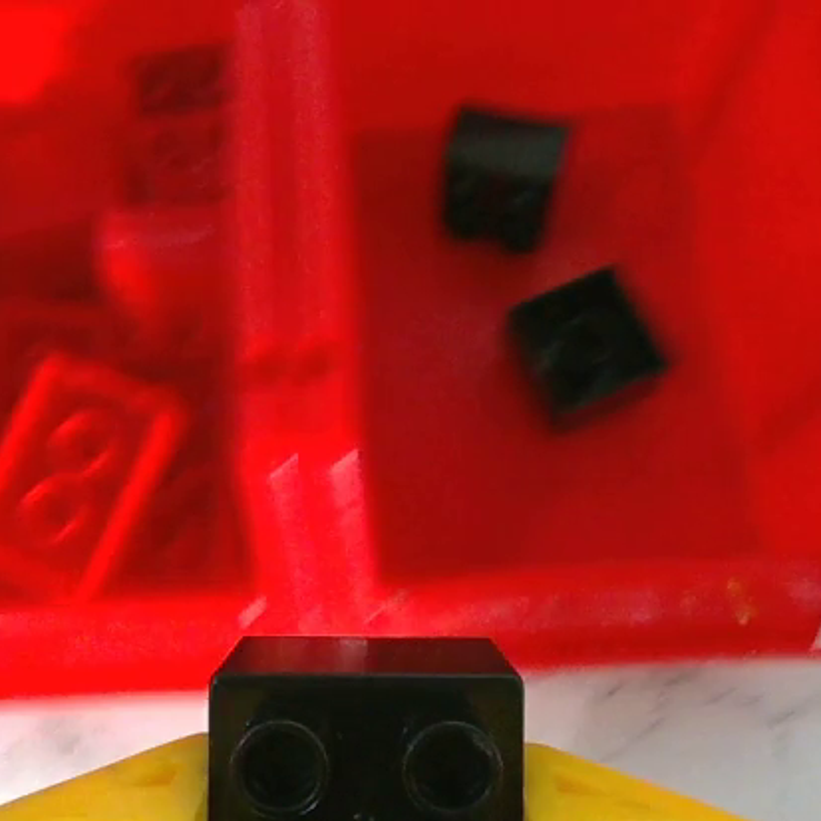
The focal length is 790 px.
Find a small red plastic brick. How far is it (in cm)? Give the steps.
Pixel: (90, 442)
Edges: (22, 585), (120, 374)
Apparent size = √((120 − 22)² + (585 − 374)²) = 233 px
Real size ≈ 5.1 cm
Depth = focal length × real size / apparent size = 790 × 5.1 / 233 = 17.3 cm
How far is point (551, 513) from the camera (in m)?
0.206
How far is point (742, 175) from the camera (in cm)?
19.6
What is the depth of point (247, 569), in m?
0.164
